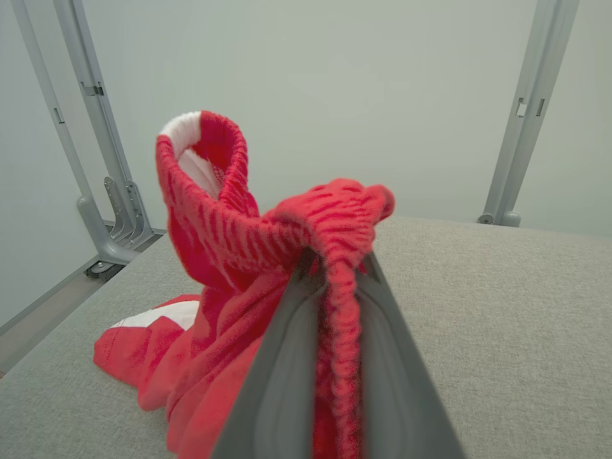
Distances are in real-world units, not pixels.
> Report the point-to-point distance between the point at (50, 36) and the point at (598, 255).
I get 107.2 cm.
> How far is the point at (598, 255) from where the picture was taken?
It's about 35.8 cm away.
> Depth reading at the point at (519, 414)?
That's 20.7 cm.
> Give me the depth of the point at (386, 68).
The camera is 61.1 cm from the point at (386, 68).
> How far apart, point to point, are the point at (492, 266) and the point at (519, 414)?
That's roughly 17.0 cm.
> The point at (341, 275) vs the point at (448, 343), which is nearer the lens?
The point at (341, 275), it seems.
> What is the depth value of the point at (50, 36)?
Around 67.2 cm.
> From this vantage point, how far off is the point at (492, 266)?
Depth: 33.9 cm.
